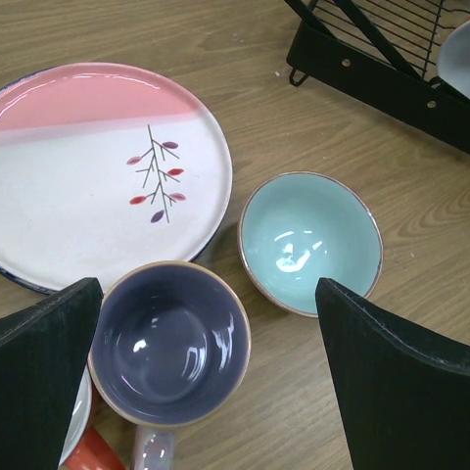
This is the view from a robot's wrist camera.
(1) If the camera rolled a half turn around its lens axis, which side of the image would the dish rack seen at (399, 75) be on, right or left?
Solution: left
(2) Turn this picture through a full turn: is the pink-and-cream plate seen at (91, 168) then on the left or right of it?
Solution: left
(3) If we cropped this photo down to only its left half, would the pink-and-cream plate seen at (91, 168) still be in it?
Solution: yes
